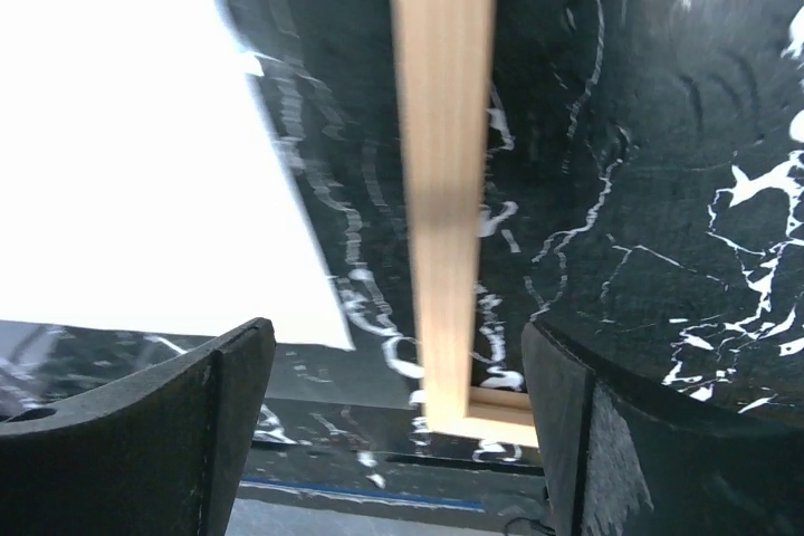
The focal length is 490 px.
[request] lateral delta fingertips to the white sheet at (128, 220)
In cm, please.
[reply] That's 11.3 cm left.
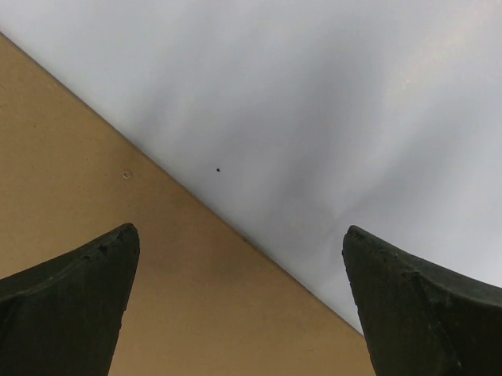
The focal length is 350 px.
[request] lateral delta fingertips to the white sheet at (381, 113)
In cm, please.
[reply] That's 5.7 cm right.
